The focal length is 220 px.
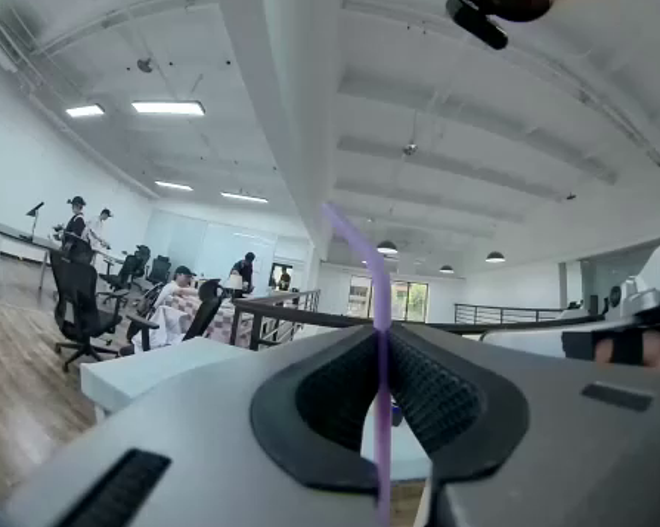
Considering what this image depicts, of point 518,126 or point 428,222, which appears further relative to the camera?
point 428,222

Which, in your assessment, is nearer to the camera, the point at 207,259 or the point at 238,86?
the point at 238,86

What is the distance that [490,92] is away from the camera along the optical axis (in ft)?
5.78

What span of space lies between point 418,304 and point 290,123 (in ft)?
22.37

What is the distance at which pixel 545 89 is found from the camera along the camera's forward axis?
4.397 ft

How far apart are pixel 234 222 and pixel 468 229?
702.0cm

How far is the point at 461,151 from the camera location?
325.8 cm

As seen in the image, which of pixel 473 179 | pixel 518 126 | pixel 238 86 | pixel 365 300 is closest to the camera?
pixel 518 126

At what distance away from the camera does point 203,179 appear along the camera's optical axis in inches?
234.23

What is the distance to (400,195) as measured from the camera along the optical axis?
5.11m

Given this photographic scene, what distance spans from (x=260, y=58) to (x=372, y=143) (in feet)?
10.84

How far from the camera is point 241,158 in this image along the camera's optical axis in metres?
4.99

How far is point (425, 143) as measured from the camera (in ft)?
10.73

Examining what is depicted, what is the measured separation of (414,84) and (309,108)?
156.1 centimetres

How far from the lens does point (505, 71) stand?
1399 mm

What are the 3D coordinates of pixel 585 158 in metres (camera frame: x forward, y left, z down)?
(2.037, -4.503, -1.727)

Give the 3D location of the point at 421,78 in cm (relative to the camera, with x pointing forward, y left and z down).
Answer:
(194.5, -100.6, -221.4)

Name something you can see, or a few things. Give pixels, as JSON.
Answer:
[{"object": "straw", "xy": [381, 357]}]
